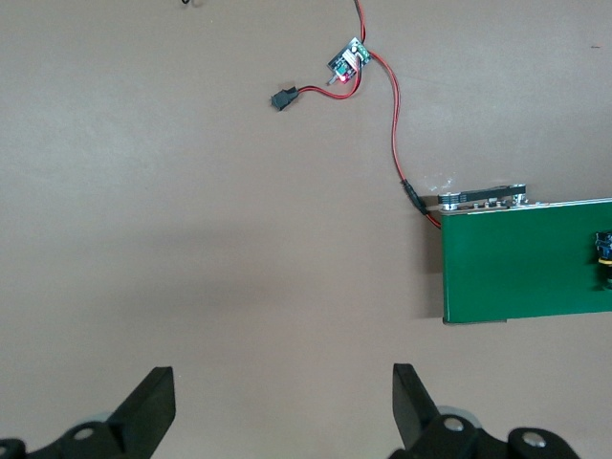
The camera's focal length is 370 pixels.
what's the side-to-side gap from the fingers to the small circuit board at (349, 61)
Give it in mm. Count right as positive.
+64
The black connector at (283, 98) sits on which side of the fingers, left or right?
left
Relative to the claw's center line in the wrist camera, how far up or down is the small circuit board at (349, 61) (mm)? Positive means down.
-263
Looking down the gripper's axis, how far ahead of the tips is the black connector at (283, 98) (mm)?
362
Tell me how much farther the gripper must advance to line up with the small circuit board at (349, 61). Give it in mm.
356
